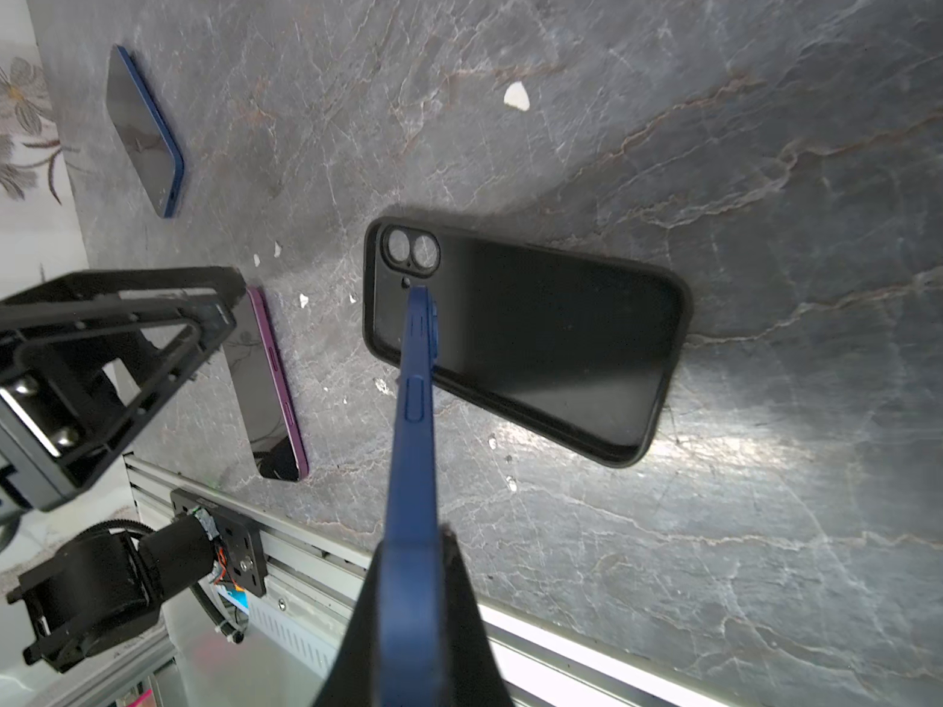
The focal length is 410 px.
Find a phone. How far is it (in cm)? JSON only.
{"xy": [157, 161], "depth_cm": 37.2}
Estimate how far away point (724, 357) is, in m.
0.14
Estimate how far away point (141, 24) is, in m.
0.36
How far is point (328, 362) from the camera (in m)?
0.28
